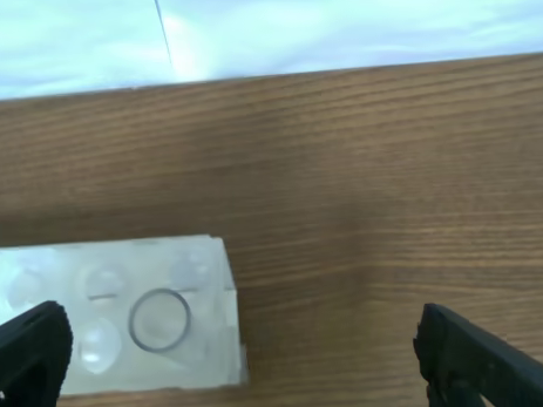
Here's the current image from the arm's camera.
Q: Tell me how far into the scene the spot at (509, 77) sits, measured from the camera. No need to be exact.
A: Estimated at 0.31 m.
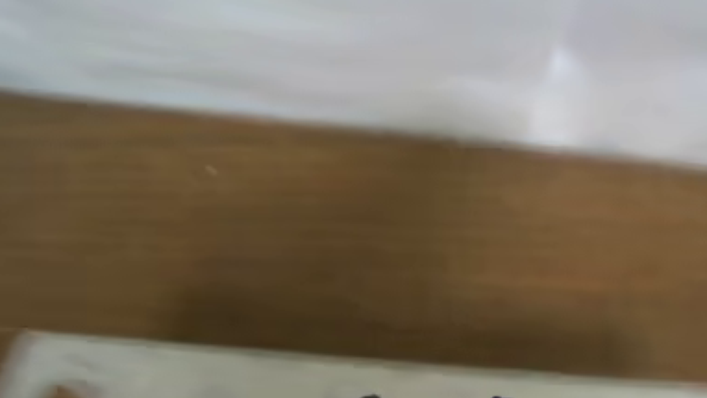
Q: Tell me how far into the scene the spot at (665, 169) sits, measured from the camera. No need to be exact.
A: Estimated at 0.29 m.
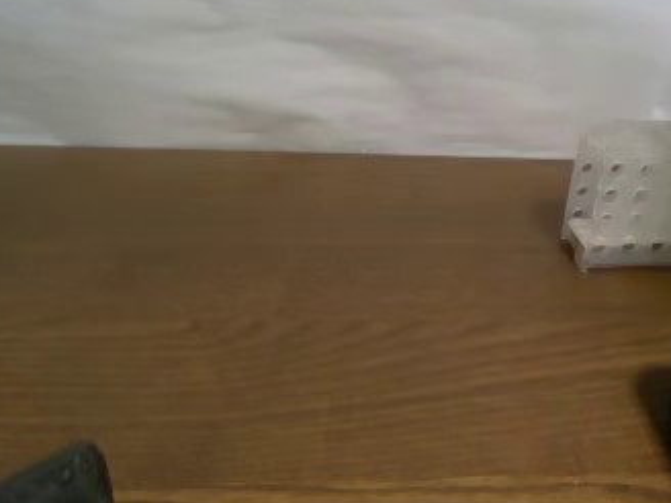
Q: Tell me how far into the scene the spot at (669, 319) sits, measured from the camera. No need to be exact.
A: Estimated at 0.41 m.
